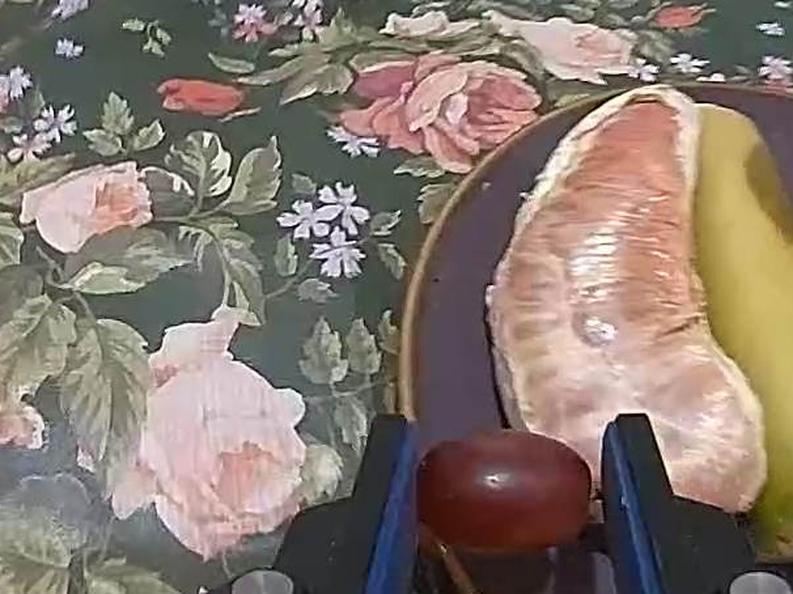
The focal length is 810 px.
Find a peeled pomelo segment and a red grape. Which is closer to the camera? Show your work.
Peeled pomelo segment: pixel (614, 297), depth ≈ 15.7 cm
Red grape: pixel (505, 489), depth ≈ 11.6 cm
Depths: 11.6 < 15.7
Closer: red grape
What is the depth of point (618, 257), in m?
0.16
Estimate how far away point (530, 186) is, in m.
0.19
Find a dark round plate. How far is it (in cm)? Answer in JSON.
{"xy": [463, 232], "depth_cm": 18.0}
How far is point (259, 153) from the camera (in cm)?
20.1
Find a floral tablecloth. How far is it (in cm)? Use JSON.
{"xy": [123, 127], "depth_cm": 20.6}
